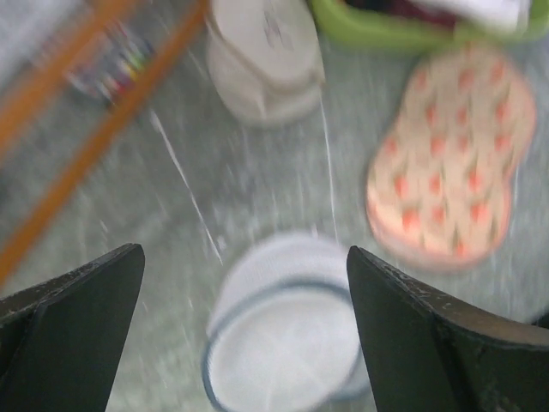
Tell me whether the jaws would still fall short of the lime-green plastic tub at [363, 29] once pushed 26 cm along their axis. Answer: Yes
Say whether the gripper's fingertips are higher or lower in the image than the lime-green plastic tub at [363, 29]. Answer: Lower
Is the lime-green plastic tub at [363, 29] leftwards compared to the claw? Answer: No
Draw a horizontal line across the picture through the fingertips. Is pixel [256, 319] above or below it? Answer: Below
